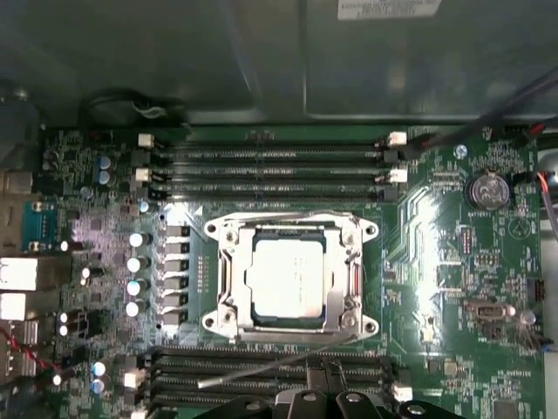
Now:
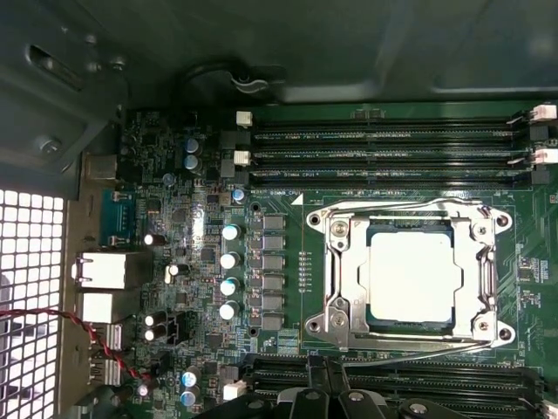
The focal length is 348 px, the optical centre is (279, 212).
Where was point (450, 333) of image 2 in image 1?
[321, 327]
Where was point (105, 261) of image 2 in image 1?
[20, 265]
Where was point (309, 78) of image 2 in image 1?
[201, 106]
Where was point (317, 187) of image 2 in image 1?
[215, 199]
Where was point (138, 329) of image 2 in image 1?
[57, 325]
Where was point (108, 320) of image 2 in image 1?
[21, 318]
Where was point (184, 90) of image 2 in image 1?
[93, 114]
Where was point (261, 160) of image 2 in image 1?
[167, 175]
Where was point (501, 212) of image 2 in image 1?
[370, 223]
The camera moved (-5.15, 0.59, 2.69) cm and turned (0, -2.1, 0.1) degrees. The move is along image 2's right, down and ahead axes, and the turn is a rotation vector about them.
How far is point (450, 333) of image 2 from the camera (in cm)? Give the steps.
Same point in image 1: (321, 327)
Lens distortion: small
Without the rotation = (321, 327) rotated by (0, 2.1, -0.1) degrees = (334, 328)
Parallax in x = 334 - 450 = -116 px
Pixels from centre = 334 - 279 = 55 px
Depth = (focal length * move right - pixels from centre * move ahead) / parallax = (348 * (-5.15) - 55 * 2.69) / (-116) = (-1792.2 - 147.95) / (-116) = -1940.15 / (-116) = 16.7 cm
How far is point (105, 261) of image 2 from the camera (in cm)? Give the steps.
Same point in image 1: (20, 265)
Lens distortion: small
Without the rotation = (20, 265) rotated by (0, 2.1, -0.1) degrees = (39, 264)
Parallax in x = 39 - 105 = -66 px
Pixels from centre = 39 - 279 = -240 px
Depth = (focal length * move right - pixels from centre * move ahead) / parallax = (348 * (-5.15) - (-240) * 2.69) / (-66) = (-1792.2 - (-645.6)) / (-66) = -1146.6 / (-66) = 17.4 cm
